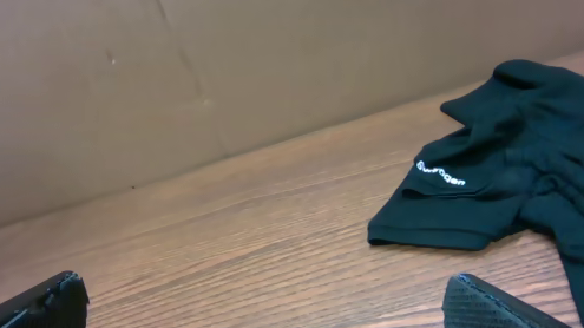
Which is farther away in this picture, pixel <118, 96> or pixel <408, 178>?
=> I think pixel <118, 96>.
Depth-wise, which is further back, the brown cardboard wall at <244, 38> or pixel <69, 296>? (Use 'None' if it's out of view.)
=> The brown cardboard wall at <244, 38> is farther.
